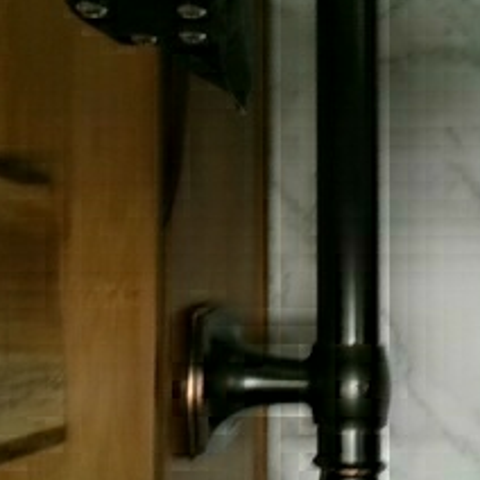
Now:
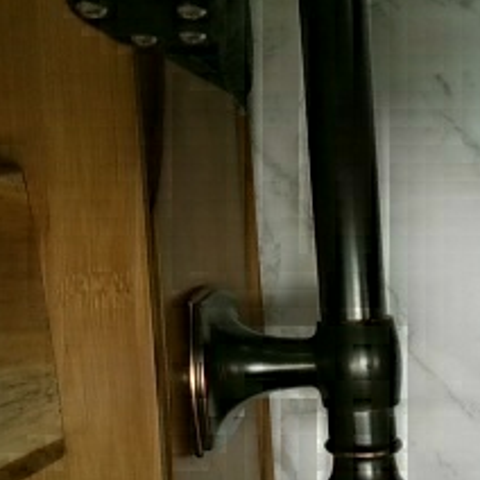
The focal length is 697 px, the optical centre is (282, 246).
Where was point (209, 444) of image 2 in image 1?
[201, 448]
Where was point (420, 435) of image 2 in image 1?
[412, 469]
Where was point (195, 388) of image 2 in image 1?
[192, 394]
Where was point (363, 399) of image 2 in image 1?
[350, 417]
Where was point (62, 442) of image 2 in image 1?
[63, 429]
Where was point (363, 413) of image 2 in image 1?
[350, 432]
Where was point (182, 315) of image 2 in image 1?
[185, 325]
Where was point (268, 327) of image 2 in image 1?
[269, 347]
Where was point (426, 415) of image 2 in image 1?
[420, 450]
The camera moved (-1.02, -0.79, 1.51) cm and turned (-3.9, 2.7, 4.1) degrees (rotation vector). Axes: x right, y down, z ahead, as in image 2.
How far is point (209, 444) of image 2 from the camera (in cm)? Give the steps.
In image 1: (201, 448)
Lens distortion: small
Corrected for the turn = (201, 448) rotated by (3.9, -2.7, -4.1) degrees = (182, 405)
Disparity in y = 405 - 444 = -39 px
Pixels from centre = 405 - 246 = 159 px
Depth = (focal length * move down - pixels from centre * move ahead) / disparity = (697 * (-0.79) - 159 * 1.51) / (-39) = (-550.63 - 240.09) / (-39) = -790.72 / (-39) = 20.3 cm
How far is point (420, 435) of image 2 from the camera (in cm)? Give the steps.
In image 1: (412, 469)
Lens distortion: small
Corrected for the turn = (412, 469) rotated by (3.9, -2.7, -4.1) degrees = (390, 408)
Disparity in x = 390 - 420 = -30 px
Pixels from centre = 390 - 282 = 108 px
Depth = (focal length * move right - pixels from centre * move ahead) / disparity = (697 * (-1.02) - 108 * 1.51) / (-30) = (-710.94 - 163.08) / (-30) = -874.02 / (-30) = 29.1 cm
